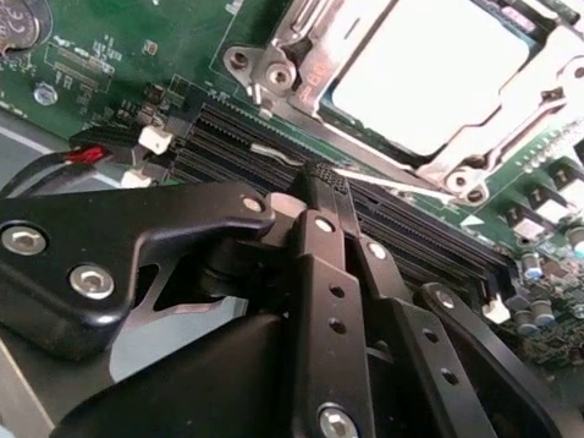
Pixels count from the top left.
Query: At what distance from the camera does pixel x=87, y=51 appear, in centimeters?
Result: 15.1 cm
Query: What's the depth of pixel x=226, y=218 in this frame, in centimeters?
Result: 10.6 cm
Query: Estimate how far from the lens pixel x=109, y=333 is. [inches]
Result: 2.8 in
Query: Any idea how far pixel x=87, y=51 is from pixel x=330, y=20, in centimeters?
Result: 7.8 cm
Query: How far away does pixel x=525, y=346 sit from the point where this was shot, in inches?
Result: 9.2 in
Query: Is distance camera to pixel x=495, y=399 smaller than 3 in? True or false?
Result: False
